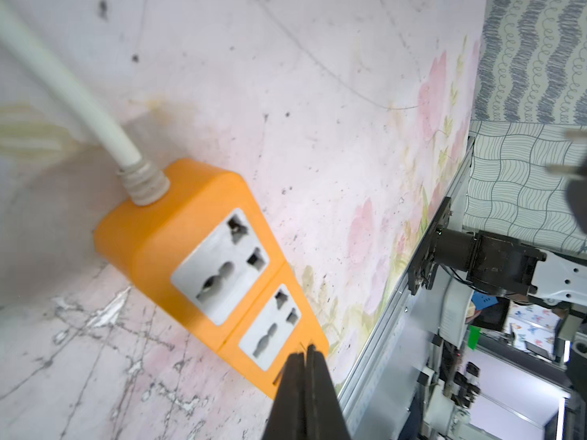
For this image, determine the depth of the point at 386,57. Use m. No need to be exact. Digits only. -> 0.22
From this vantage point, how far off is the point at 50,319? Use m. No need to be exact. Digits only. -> 0.09
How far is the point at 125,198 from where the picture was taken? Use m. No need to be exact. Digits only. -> 0.10
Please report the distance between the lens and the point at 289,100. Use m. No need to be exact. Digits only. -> 0.15
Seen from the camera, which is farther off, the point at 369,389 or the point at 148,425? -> point at 369,389
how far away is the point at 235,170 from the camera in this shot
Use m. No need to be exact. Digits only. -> 0.13
